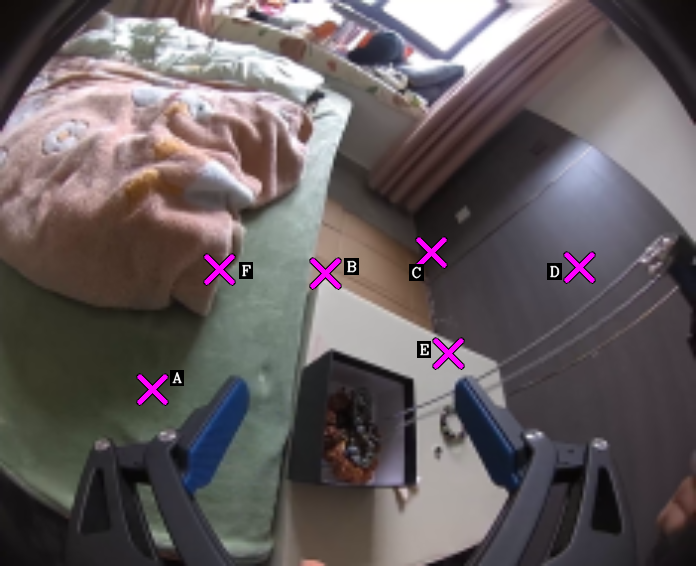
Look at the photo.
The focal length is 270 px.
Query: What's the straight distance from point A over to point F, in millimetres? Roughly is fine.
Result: about 122 mm
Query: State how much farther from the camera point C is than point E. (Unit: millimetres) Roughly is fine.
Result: about 1073 mm
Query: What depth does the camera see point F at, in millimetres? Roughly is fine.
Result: about 215 mm
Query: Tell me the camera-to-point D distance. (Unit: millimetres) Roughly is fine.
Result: about 676 mm
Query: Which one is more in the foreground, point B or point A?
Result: point A
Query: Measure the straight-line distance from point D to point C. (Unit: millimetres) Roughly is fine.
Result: about 907 mm
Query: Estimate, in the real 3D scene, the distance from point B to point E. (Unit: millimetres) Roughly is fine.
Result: about 684 mm
